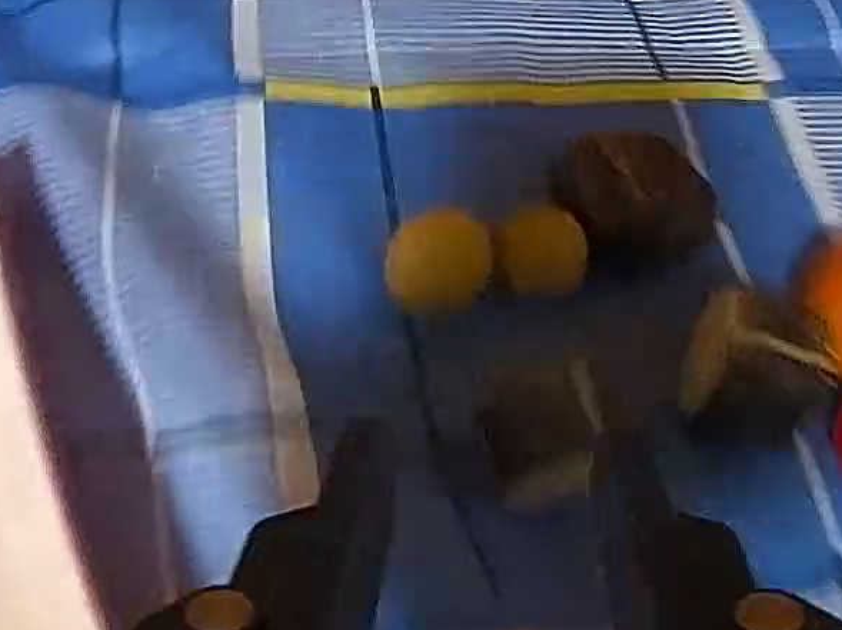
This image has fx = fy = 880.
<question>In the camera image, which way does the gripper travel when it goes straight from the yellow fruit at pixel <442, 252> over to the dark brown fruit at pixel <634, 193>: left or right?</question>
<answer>Right.</answer>
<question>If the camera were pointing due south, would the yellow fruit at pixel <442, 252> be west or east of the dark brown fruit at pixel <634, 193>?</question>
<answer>East.</answer>
